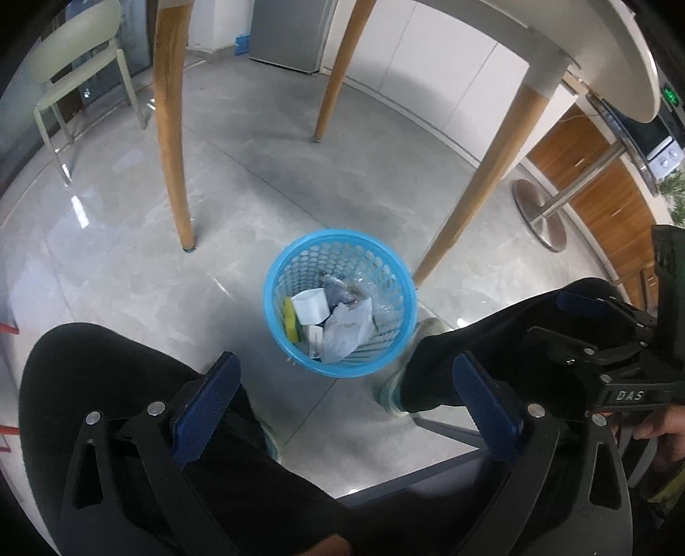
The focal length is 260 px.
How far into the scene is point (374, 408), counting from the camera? 63.0 centimetres.
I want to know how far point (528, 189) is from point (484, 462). 156.5 centimetres.
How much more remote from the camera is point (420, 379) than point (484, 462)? 32.6 centimetres.
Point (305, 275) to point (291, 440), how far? 40.7 centimetres.
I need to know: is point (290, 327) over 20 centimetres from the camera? Yes.
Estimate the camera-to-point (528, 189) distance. 120.8 centimetres.
